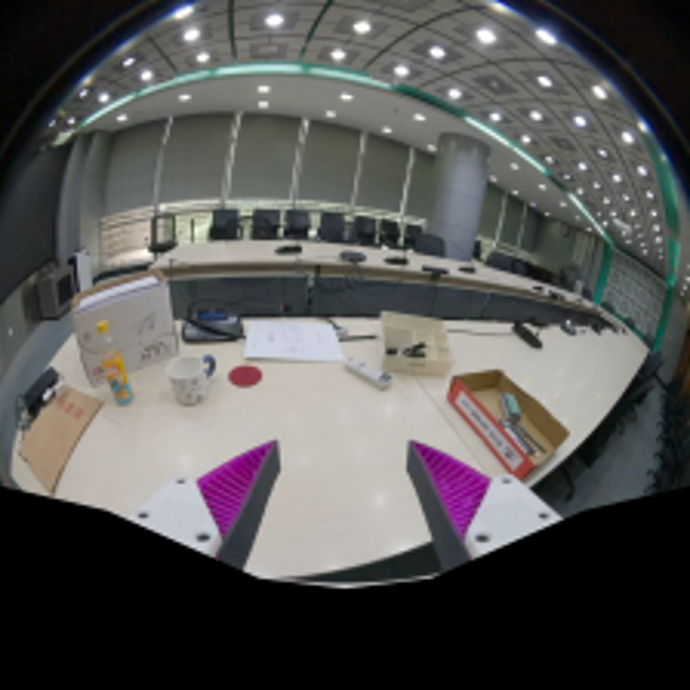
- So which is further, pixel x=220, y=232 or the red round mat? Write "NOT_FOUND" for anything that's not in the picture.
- pixel x=220, y=232
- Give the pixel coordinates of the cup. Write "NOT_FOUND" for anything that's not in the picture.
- x=192, y=383
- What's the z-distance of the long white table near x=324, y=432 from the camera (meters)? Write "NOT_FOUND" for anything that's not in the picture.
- ~0.545 meters
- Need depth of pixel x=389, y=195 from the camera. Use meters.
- ~5.656 meters
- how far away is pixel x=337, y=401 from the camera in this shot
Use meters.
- ~0.636 meters
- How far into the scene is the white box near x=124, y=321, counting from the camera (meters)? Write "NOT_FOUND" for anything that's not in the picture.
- ~0.509 meters
